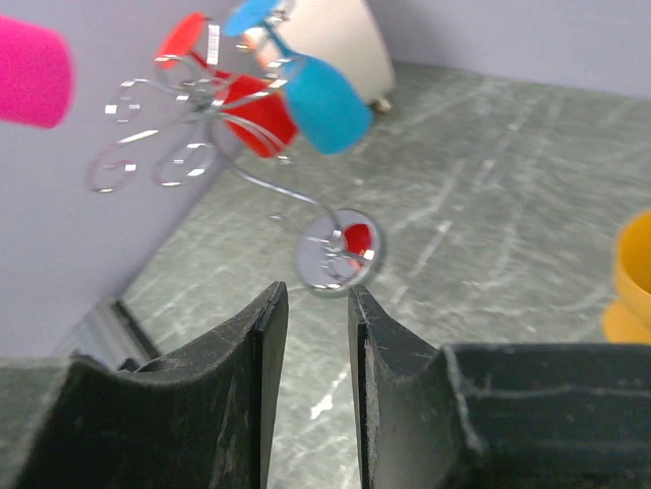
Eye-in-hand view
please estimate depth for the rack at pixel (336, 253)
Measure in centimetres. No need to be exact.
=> 60 cm.
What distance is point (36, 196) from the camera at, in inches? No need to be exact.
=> 26 in.
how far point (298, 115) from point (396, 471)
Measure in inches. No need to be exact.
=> 17 in.
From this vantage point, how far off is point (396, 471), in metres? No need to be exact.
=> 0.06 m.
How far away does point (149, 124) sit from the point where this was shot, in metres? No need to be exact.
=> 0.75 m.
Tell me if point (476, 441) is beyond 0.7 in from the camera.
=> Yes.
